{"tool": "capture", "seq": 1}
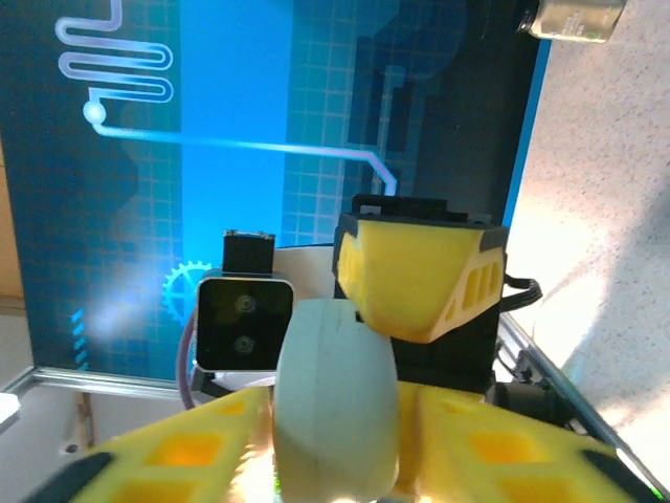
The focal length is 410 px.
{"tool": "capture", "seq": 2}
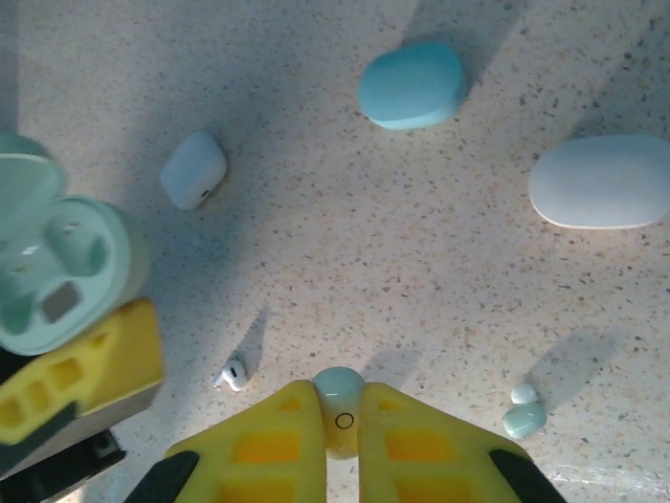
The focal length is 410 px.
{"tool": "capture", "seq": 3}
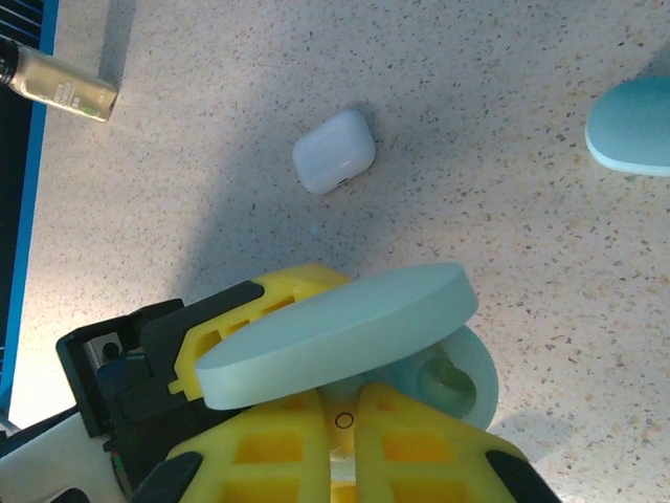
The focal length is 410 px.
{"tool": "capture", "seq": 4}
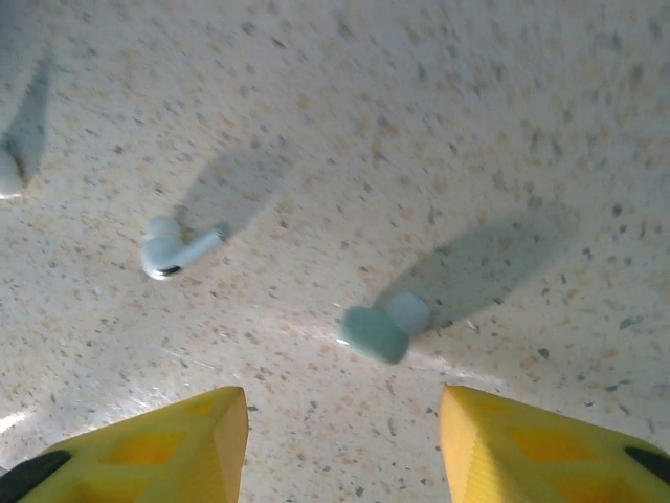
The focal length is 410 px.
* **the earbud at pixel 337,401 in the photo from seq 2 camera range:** 9 cm.
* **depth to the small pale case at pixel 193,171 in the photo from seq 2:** 31 cm.
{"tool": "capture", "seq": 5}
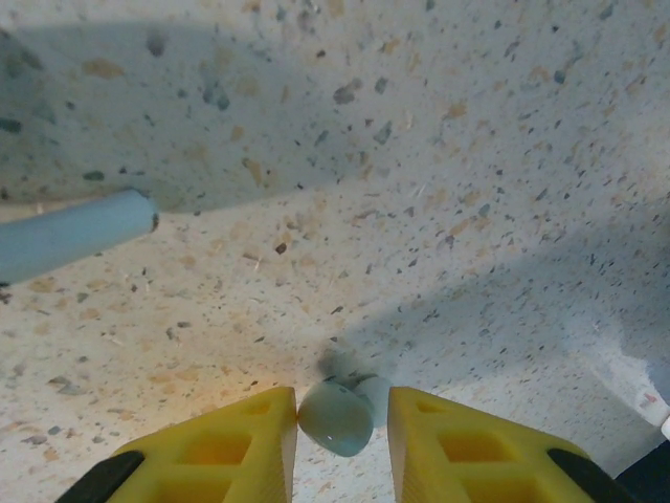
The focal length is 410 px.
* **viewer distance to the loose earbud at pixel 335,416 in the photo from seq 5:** 9 cm.
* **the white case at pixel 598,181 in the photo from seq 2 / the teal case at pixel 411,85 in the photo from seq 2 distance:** 10 cm.
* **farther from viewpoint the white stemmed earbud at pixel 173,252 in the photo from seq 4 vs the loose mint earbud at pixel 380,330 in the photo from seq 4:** The white stemmed earbud.
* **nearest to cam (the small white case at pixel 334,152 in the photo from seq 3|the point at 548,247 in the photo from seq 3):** The point at 548,247 in the photo from seq 3.
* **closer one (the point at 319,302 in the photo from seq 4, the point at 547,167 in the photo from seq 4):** The point at 547,167 in the photo from seq 4.
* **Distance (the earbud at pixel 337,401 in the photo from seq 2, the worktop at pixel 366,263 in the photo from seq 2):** 17 cm.
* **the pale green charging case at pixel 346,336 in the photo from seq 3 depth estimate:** 7 cm.
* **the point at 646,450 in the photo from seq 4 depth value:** 6 cm.
